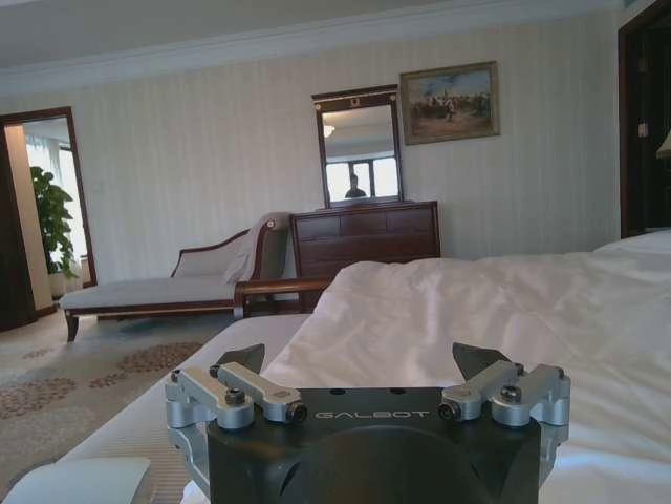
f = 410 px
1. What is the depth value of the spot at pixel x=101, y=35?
133.3 in
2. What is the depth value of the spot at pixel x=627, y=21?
124.4 in
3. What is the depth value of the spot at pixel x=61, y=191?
192.8 in
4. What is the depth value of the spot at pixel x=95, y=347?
123.2 in
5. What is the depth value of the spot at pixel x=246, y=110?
146.9 in
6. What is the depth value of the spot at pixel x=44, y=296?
176.5 in
